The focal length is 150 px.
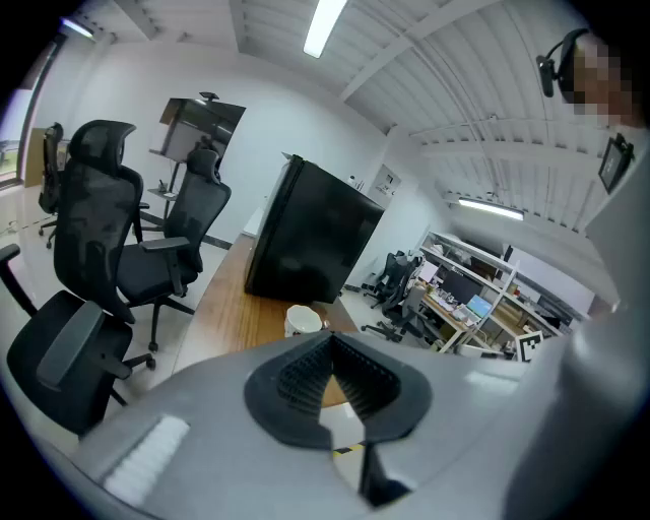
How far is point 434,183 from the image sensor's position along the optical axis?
2619 mm

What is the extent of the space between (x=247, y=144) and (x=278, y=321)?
2087 mm

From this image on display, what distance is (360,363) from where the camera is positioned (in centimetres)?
7.9

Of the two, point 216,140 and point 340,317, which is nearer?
point 340,317

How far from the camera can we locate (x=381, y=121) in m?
1.886

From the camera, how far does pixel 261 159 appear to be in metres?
1.649

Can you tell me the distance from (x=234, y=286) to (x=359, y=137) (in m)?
2.434

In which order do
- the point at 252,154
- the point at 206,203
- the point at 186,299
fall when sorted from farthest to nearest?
the point at 252,154, the point at 186,299, the point at 206,203

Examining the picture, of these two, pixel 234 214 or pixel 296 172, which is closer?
pixel 296 172

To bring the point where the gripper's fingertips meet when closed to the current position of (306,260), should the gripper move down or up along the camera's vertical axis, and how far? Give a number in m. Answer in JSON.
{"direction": "up", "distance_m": 0.044}

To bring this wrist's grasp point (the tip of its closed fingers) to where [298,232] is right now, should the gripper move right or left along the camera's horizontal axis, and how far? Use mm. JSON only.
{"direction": "left", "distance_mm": 100}

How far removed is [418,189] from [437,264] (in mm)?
1677

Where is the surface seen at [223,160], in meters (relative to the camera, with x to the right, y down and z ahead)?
(-1.282, -1.203, 1.506)

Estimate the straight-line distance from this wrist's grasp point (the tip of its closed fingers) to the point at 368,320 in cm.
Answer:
224.6

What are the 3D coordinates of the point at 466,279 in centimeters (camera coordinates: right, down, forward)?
(217.8, 34.7, 190.3)

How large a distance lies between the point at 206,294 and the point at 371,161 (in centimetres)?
251.8

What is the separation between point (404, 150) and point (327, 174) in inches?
100.02

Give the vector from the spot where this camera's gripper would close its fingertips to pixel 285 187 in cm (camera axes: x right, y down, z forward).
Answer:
(-12.5, -25.3, 29.5)

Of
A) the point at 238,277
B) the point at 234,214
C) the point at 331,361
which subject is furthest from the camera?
the point at 234,214

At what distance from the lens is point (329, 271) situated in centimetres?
58.1

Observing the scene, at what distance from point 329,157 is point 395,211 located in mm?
1394

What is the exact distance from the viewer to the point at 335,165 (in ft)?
6.367

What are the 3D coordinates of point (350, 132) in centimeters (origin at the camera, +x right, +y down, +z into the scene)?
(33.4, -177.8, 181.0)

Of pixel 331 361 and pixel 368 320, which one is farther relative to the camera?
pixel 368 320

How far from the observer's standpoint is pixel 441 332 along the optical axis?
7.586 ft

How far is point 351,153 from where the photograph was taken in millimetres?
1939

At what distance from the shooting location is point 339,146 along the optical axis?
1.851 metres
